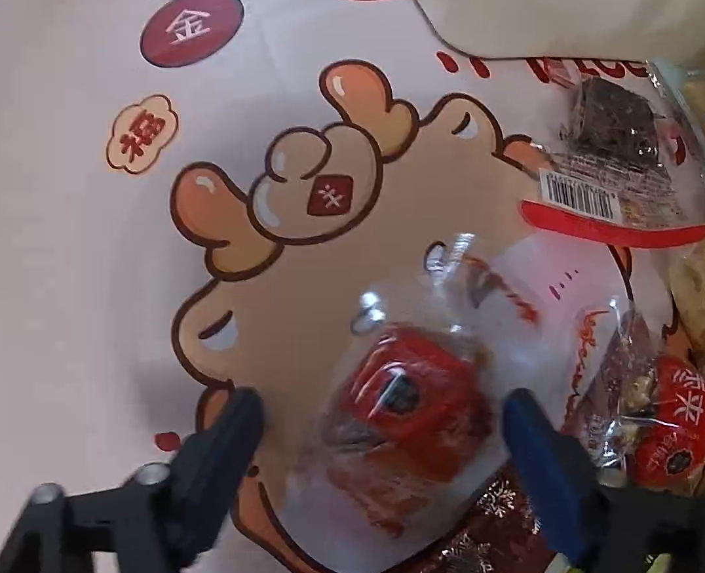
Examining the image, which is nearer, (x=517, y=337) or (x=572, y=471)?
(x=572, y=471)

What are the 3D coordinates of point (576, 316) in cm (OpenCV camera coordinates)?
(8.1, 1.1, 13.0)

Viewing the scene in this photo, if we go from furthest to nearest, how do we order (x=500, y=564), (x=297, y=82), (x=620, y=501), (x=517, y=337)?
(x=297, y=82)
(x=517, y=337)
(x=500, y=564)
(x=620, y=501)

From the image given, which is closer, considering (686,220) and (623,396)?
(623,396)

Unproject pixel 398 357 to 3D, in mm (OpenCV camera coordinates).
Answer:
(12, 18, 102)

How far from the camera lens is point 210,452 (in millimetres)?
82

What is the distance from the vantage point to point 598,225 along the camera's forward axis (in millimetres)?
135

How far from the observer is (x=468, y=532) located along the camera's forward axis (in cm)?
10.6

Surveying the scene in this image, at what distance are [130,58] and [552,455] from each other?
0.759 ft

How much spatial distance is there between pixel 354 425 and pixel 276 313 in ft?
0.155

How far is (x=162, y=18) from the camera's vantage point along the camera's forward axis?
16.1cm

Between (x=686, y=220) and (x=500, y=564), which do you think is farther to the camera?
(x=686, y=220)

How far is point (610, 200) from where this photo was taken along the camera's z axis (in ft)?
0.449

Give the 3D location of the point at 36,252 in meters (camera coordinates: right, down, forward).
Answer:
(-0.135, -0.015, 0.133)

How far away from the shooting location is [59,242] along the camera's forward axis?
0.438 ft

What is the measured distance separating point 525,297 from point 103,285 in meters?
0.153

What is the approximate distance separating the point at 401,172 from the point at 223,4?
0.135m

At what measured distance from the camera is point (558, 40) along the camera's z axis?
14.0 cm

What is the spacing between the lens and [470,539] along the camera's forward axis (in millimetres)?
104

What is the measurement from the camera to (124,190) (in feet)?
0.454

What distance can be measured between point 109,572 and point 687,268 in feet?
0.849

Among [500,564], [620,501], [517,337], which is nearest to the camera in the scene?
[620,501]

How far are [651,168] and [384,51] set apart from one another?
127mm
